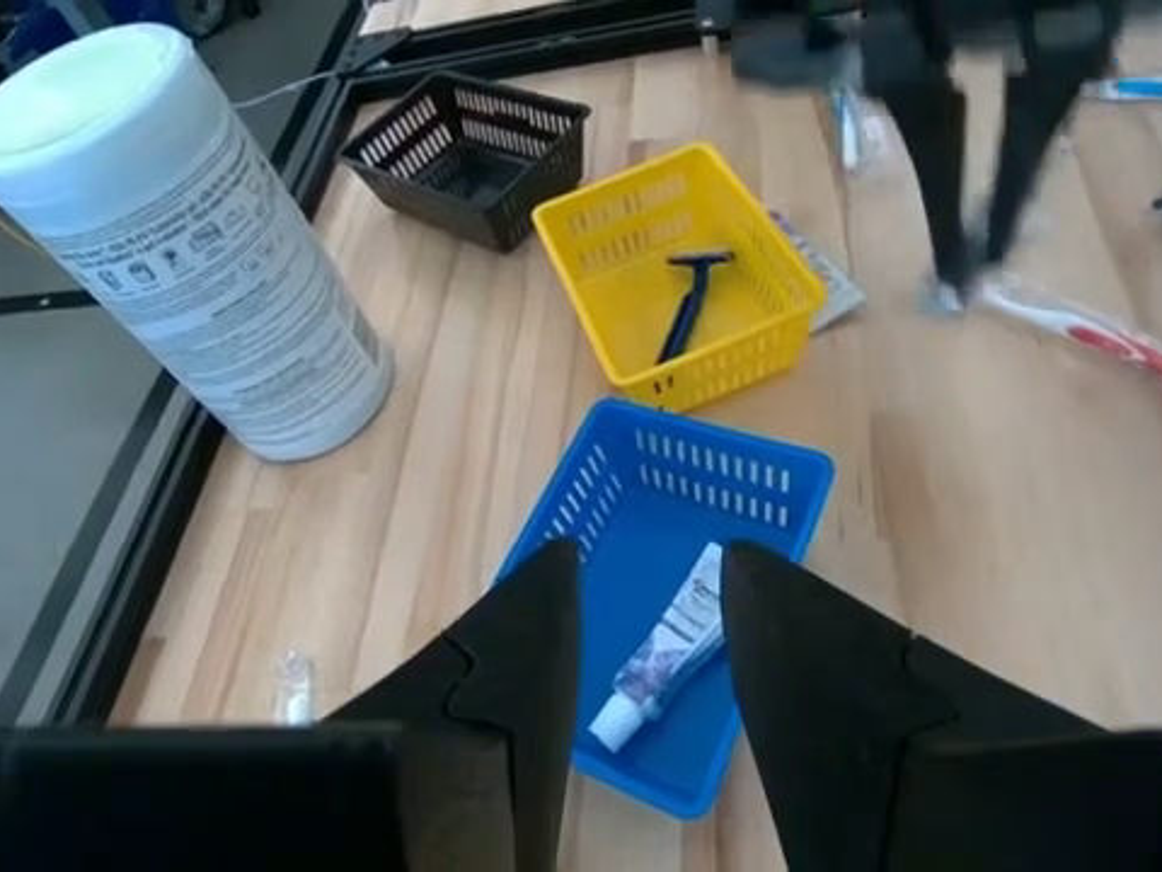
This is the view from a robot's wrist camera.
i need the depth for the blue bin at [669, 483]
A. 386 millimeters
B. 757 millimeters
A
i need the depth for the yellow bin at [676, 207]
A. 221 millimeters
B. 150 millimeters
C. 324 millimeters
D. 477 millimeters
D
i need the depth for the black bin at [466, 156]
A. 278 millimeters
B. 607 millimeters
B
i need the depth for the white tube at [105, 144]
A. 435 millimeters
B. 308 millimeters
B
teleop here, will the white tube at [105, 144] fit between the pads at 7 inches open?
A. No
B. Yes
B
